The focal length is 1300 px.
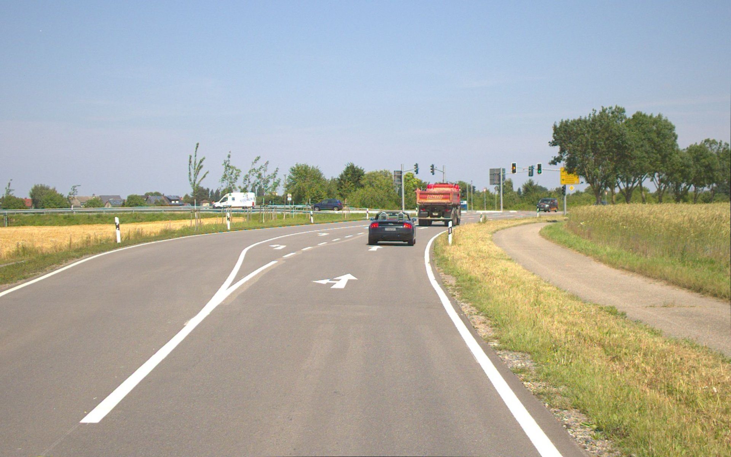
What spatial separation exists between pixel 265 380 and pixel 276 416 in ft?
6.22

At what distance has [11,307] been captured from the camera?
18044 mm

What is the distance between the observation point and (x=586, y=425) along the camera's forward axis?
9.30m

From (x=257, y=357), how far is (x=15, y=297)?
880 cm

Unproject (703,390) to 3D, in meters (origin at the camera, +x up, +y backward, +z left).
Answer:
(-1.23, -9.71, -2.54)

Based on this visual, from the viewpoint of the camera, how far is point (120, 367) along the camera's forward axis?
12010 millimetres

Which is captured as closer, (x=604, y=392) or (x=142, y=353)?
(x=604, y=392)

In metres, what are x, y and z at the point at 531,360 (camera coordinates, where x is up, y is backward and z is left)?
(-1.35, -12.98, -1.67)

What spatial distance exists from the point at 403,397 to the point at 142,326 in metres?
6.31

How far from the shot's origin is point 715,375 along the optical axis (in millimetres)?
11734

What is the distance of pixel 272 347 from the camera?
13634 millimetres

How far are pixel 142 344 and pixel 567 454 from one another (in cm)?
680

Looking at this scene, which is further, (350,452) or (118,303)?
(118,303)

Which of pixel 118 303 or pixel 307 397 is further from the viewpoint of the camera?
pixel 118 303

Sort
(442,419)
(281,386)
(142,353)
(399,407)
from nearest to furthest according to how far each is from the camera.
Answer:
1. (442,419)
2. (399,407)
3. (281,386)
4. (142,353)

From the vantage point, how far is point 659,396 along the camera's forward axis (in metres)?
10.0

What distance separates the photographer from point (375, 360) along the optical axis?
1266 cm

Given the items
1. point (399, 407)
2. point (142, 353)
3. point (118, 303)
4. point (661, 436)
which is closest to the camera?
point (661, 436)

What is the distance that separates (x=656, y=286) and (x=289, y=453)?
19688 mm

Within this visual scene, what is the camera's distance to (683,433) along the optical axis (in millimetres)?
8483

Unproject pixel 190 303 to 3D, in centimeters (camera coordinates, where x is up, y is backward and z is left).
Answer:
(-118, -1956, 258)

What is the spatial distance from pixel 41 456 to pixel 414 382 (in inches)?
159

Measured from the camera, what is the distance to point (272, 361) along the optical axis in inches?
490
